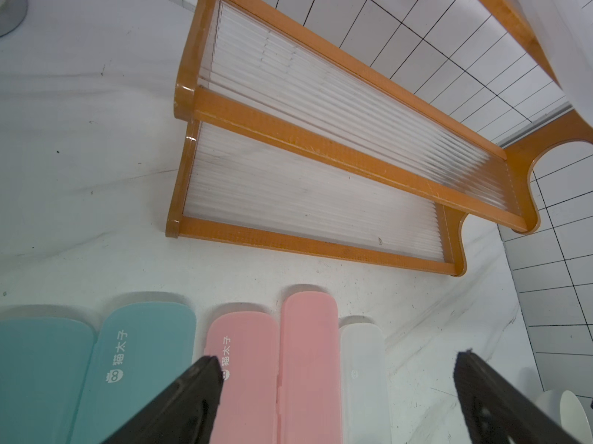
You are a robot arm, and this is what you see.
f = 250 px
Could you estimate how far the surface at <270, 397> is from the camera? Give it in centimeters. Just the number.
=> 27.0
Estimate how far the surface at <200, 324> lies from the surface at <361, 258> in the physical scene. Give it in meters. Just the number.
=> 0.222
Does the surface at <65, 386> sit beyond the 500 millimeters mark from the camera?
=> no
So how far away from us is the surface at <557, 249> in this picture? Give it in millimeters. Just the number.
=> 536
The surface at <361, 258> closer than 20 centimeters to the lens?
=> no
